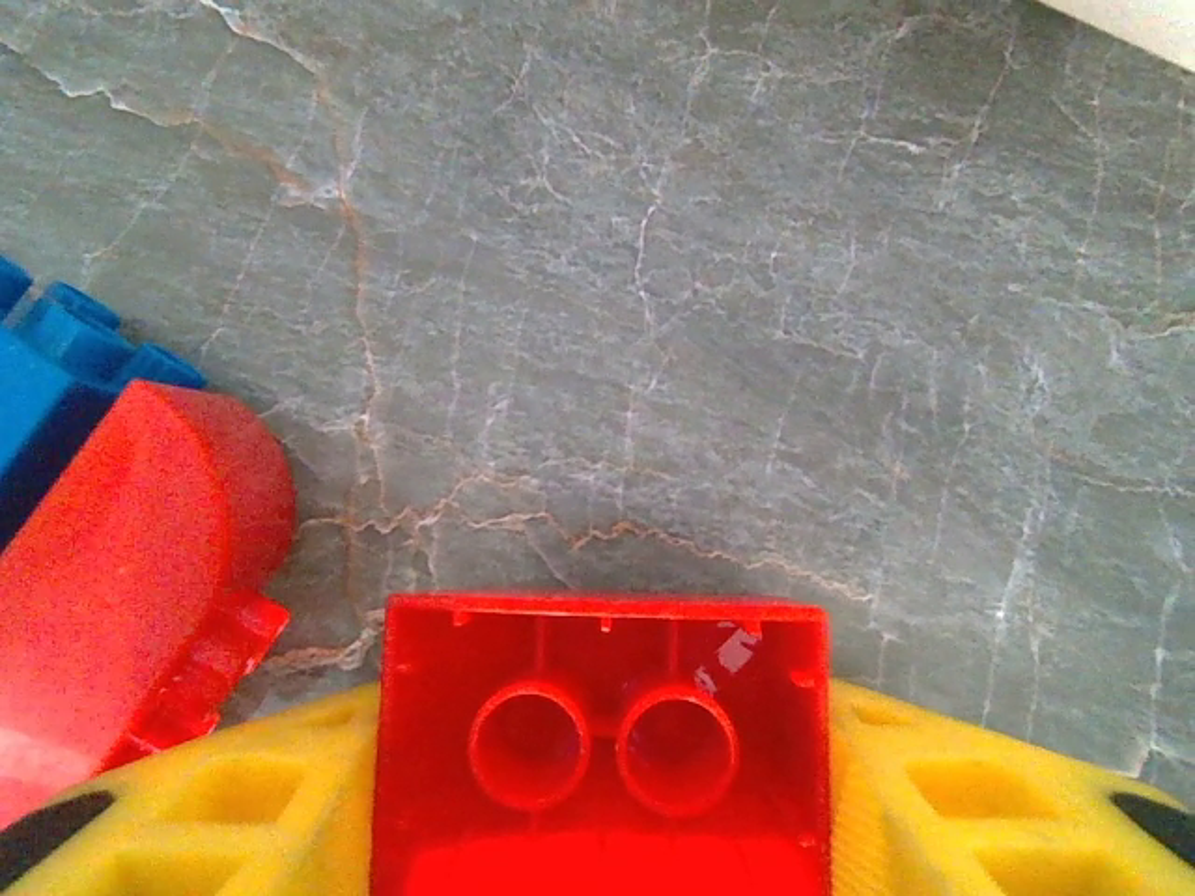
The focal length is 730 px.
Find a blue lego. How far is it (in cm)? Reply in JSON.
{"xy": [68, 363], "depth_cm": 8.0}
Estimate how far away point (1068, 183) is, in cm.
10.9
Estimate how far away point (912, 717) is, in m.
0.08
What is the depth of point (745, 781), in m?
0.07
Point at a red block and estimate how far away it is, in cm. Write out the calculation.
Pixel: (579, 745)
Edges: (379, 745), (828, 745)
Span in pixels = 828 - 379 = 449 px
Real span ≈ 4.7 cm
Distance = focal length * real span / span in pixels = 730 * 4.7 / 449 = 7.6 cm
